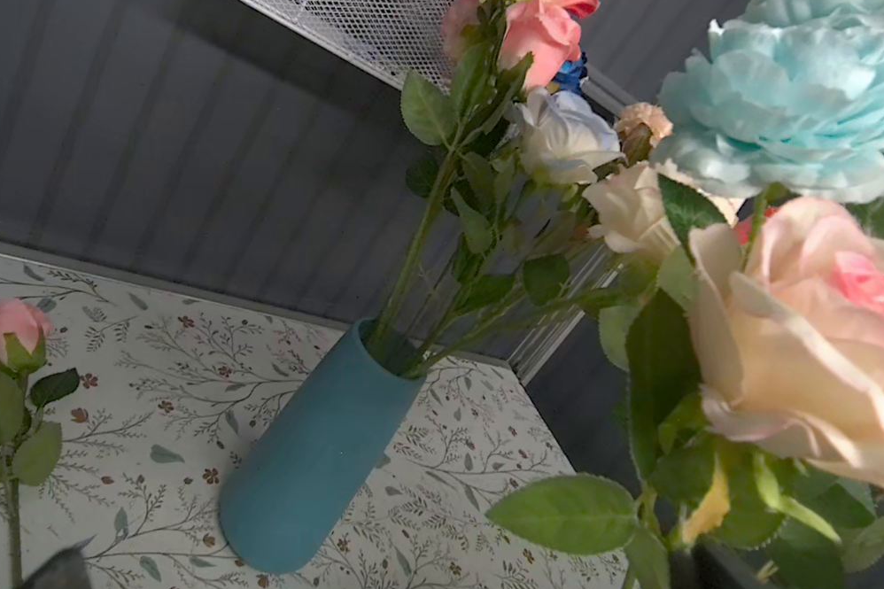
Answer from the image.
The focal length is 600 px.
### Measuring the gap starting at the gripper and ending at the blue cylinder vase, which direction would the ruler point, from the camera's view, left or right?
A. left B. right
A. left

### Is the blue cylinder vase neither right of the centre nor in the exact middle of the photo?
A. yes B. no
A. yes

